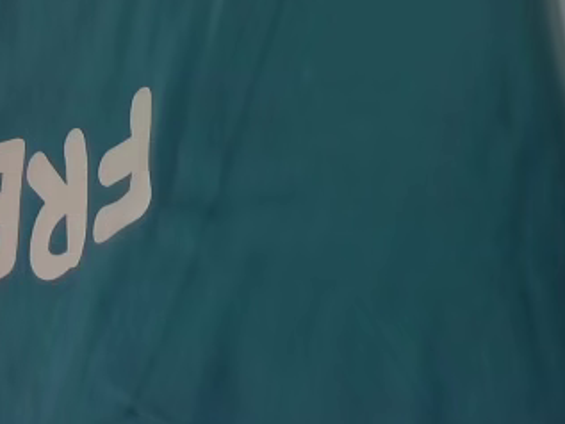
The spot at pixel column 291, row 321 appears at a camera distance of 28 cm.
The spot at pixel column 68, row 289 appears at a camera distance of 36 cm.
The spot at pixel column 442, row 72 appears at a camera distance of 26 cm.
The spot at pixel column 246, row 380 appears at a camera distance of 29 cm.
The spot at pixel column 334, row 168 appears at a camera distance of 28 cm.
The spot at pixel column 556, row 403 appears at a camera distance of 22 cm.
